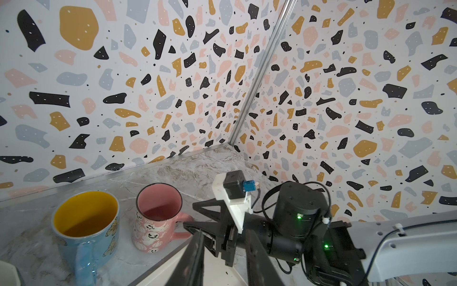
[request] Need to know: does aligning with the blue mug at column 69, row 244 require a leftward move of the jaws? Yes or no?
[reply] Yes.
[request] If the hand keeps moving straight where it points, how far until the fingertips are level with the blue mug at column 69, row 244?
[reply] 3.6 inches.
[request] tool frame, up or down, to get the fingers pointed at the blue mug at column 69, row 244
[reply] Down.
